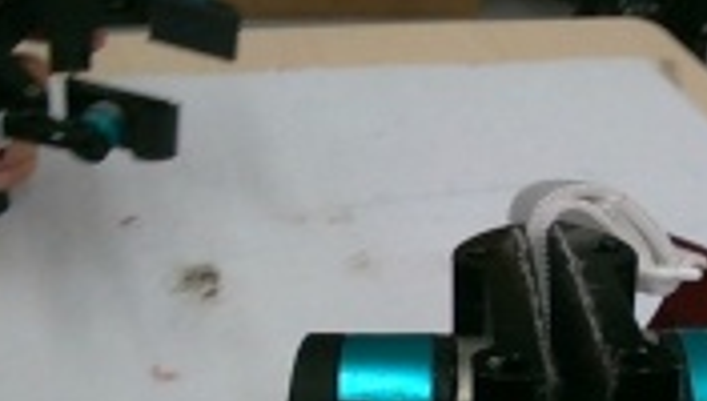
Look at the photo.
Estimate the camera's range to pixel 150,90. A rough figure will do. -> The depth is 52 cm.
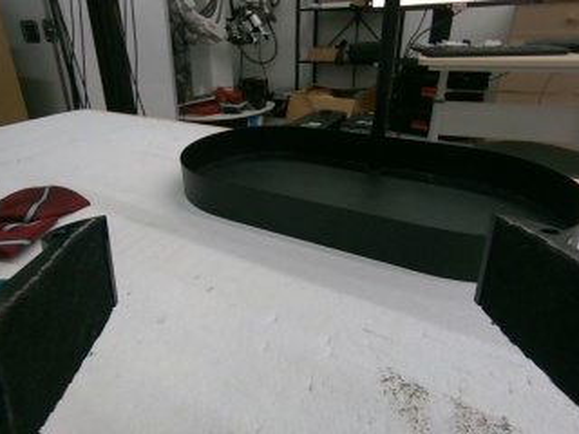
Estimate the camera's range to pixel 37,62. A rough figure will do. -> The depth is 209 cm.
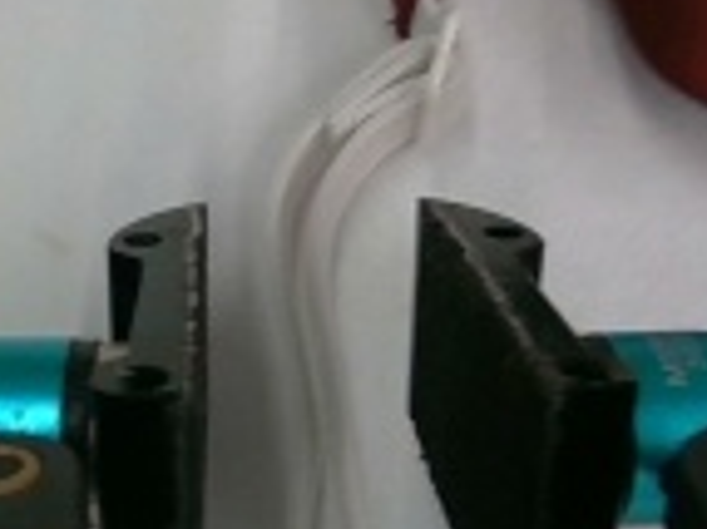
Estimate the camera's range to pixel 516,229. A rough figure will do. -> The depth is 9 cm.
